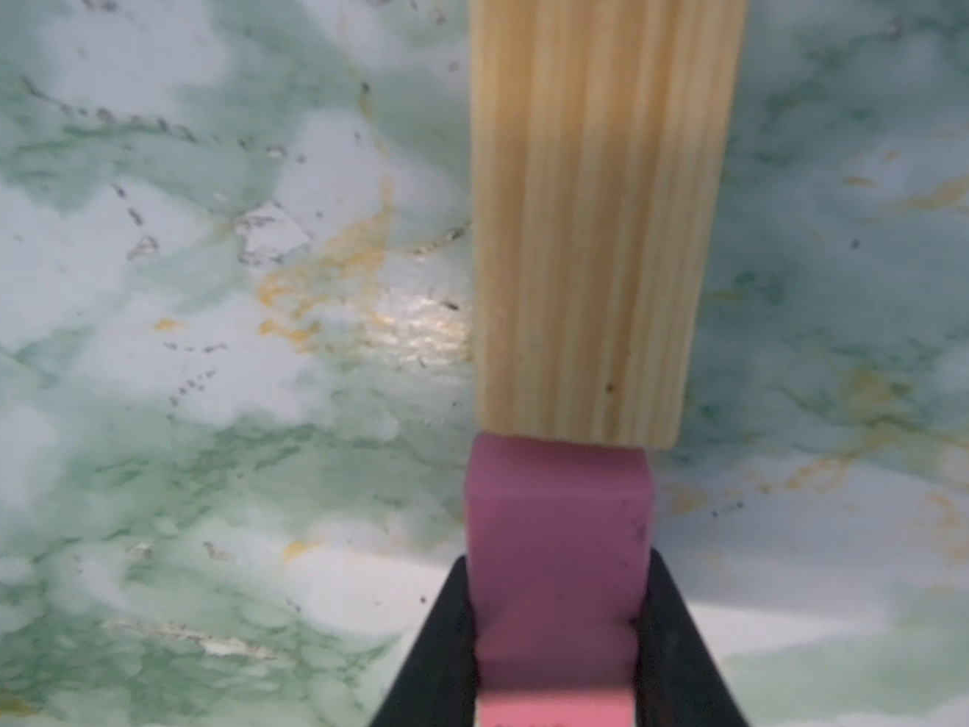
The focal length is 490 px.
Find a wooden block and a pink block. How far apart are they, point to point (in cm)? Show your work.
Wooden block: at (596, 176), depth ≈ 5.8 cm
Pink block: at (553, 520), depth ≈ 7.3 cm
Offset across the image ≈ 4.4 cm
Depth offset = 7.3 − 5.8 = 1.5 cm
Distance = √(offset across the image² + depth offset²) = √(4.4² + 1.5²) = 4.6 cm
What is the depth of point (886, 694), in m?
0.10
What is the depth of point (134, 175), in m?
0.08
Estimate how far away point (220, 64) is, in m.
0.07
